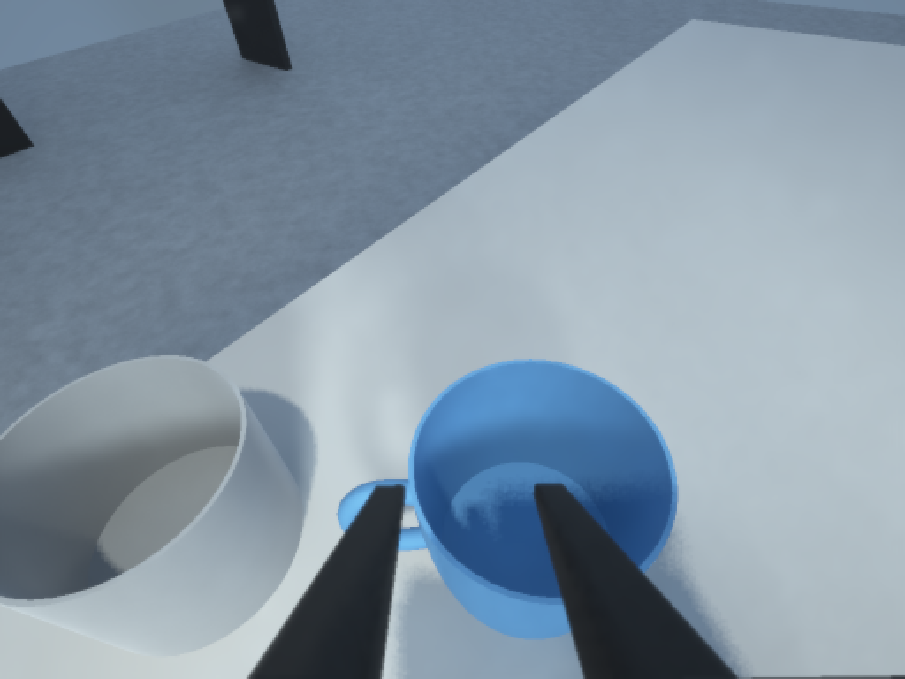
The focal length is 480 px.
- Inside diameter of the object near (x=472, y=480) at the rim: 9.4 cm
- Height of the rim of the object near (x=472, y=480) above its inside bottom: 7.9 cm
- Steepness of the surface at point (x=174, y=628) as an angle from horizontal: 90 deg
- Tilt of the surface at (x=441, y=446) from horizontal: 87 deg
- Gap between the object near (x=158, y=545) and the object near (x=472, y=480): 3.3 cm
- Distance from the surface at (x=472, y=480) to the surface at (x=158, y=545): 16.3 cm
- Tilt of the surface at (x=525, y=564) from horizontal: 0 deg
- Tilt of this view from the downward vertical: 43 deg
